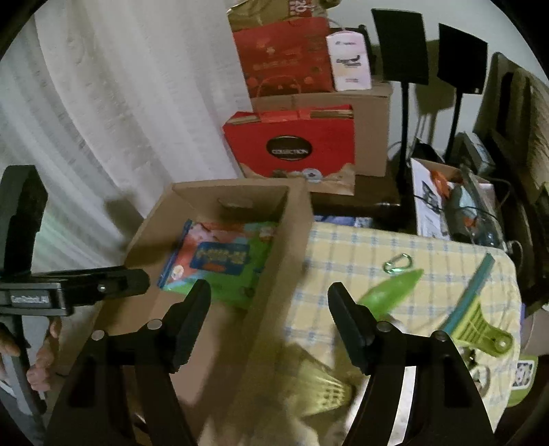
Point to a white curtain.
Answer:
(103, 103)

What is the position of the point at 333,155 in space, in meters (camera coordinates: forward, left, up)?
(0.472, -0.155, 0.174)

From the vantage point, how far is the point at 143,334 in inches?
2.56

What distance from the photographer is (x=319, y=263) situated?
0.906ft

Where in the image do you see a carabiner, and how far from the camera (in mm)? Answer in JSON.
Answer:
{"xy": [398, 262], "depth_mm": 241}

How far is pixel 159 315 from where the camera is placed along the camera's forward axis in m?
0.28

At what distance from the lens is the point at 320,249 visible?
11.29 inches

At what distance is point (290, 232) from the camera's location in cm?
21.2

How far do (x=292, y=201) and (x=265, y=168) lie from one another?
0.38m

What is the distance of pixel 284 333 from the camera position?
0.23m

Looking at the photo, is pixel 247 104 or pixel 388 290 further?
pixel 247 104

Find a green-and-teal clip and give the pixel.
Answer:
(477, 319)

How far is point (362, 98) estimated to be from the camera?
39.7 centimetres

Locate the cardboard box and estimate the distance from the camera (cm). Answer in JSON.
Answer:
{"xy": [295, 223], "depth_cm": 22.4}

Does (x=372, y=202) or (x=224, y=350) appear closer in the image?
(x=224, y=350)

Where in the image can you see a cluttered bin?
(456, 206)

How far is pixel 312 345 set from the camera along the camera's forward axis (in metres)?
0.21

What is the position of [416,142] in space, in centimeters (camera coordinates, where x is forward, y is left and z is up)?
(67.8, -61.9, 36.0)

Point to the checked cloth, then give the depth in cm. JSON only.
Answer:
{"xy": [360, 247], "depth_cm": 27.1}

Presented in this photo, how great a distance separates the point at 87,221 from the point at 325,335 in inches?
17.99

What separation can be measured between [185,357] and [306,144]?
0.49 metres

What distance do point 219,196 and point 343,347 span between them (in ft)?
0.87

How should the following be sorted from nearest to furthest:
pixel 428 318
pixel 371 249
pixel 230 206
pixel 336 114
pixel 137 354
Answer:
pixel 137 354 < pixel 428 318 < pixel 371 249 < pixel 230 206 < pixel 336 114
